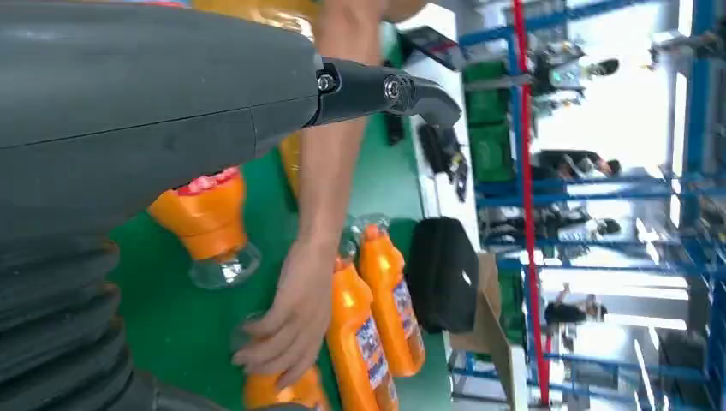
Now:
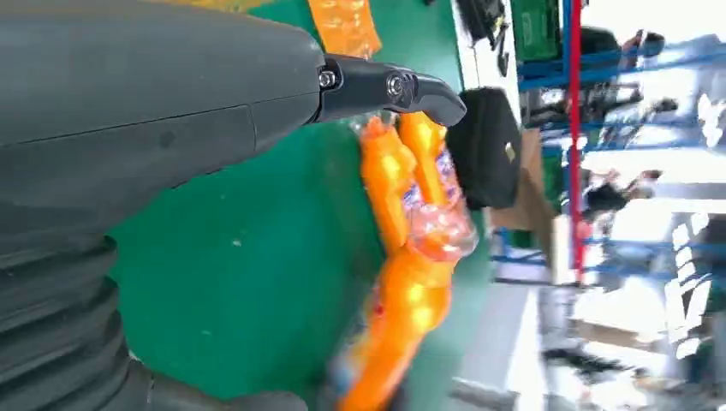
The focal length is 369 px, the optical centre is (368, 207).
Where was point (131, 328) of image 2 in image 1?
out of view
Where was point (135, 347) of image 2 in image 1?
out of view
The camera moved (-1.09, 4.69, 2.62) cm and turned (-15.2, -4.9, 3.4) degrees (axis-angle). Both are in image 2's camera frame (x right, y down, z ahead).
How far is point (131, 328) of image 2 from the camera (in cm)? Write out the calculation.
Same point in image 1: out of view, so can't triangulate
Depth: about 27.2 cm
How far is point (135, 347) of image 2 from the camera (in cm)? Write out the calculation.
Same point in image 1: out of view, so can't triangulate
Depth: about 27.5 cm
